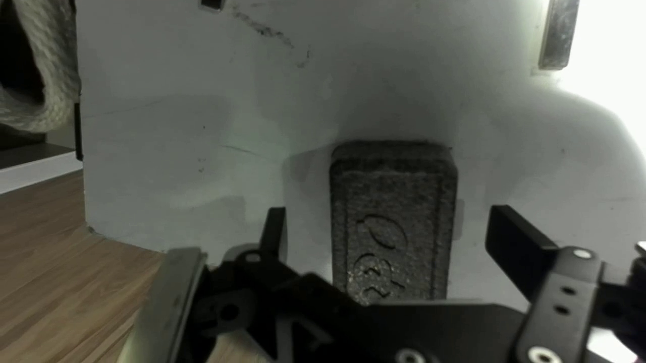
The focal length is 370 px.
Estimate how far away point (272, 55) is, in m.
0.16
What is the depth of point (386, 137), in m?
0.17
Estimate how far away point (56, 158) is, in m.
1.00
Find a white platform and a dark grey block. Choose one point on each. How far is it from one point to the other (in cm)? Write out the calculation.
White platform: at (166, 152), depth: about 18.8 cm
Dark grey block: at (393, 197), depth: about 14.3 cm
Offset across the image: about 10.9 cm
Depth offset = 18.8 - 14.3 = 4.5 cm
Straight-line distance = sqrt(offset across the image^2 + depth offset^2) = sqrt(10.9^2 + 4.5^2) = 11.8 cm
